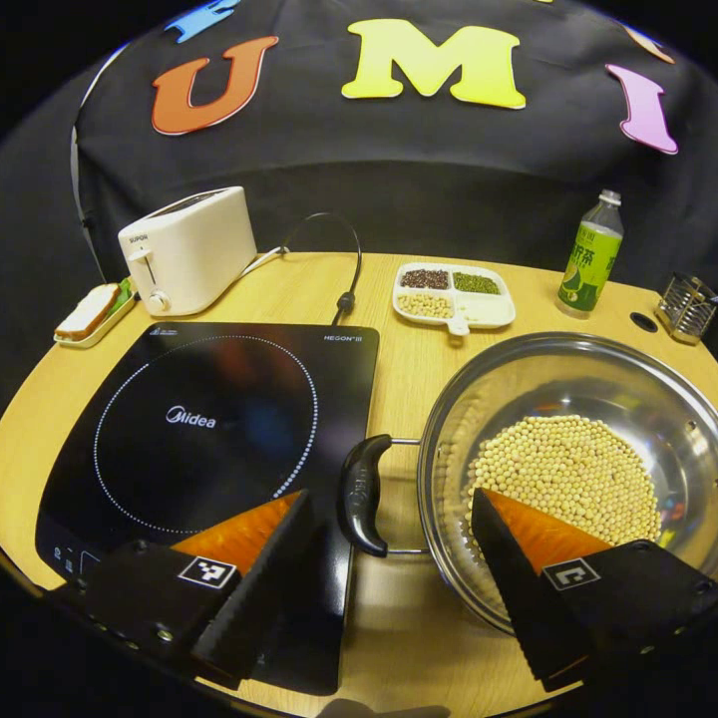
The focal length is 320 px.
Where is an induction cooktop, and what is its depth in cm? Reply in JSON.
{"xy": [205, 430], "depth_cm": 18.0}
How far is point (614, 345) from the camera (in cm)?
23.6
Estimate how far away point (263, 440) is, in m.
0.18
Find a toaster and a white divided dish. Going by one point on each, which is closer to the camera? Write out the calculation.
Toaster: at (190, 250), depth ≈ 29.4 cm
White divided dish: at (455, 296), depth ≈ 38.3 cm
Compare the depths: 29.4 < 38.3
Answer: toaster
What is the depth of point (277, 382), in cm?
22.0
